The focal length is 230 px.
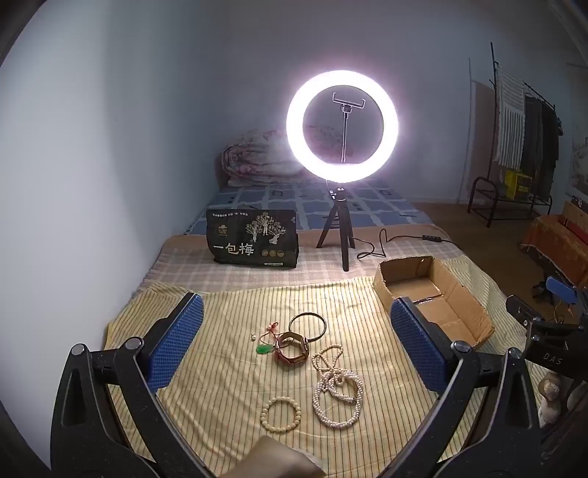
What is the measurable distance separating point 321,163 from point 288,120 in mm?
122

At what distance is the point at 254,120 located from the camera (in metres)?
1.510

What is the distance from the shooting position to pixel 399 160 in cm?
175.4

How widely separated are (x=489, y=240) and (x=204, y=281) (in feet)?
6.192

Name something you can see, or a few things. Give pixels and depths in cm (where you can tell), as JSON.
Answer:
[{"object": "dark bangle", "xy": [308, 325]}, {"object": "brown-strap watch", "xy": [292, 348], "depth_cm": 36.4}, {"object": "green pendant", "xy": [263, 349], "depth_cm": 35.8}, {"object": "black snack bag", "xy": [254, 237], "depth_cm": 55.9}, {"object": "yellow striped cloth", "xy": [228, 371], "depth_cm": 31.3}, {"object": "tripod", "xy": [343, 127]}]

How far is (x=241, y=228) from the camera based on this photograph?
0.558 m

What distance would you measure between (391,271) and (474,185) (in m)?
1.858

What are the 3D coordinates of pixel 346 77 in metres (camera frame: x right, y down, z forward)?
(0.109, -0.320, 0.384)

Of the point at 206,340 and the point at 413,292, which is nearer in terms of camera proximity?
the point at 206,340

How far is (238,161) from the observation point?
3.924ft

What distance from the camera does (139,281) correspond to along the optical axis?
0.495m

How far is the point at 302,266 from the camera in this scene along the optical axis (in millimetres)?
584

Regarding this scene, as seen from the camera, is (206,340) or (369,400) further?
(206,340)

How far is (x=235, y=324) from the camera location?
40.9cm

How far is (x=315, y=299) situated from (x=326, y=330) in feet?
0.283

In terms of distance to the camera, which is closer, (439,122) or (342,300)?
(342,300)

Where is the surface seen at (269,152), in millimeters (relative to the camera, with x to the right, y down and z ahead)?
(-140, -437, 1199)

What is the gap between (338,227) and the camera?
0.805 m
